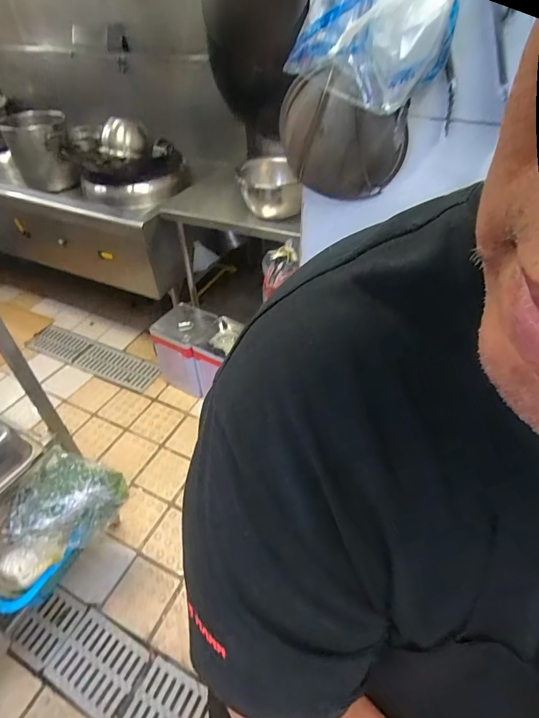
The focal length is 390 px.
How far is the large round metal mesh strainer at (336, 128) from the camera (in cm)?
72.1
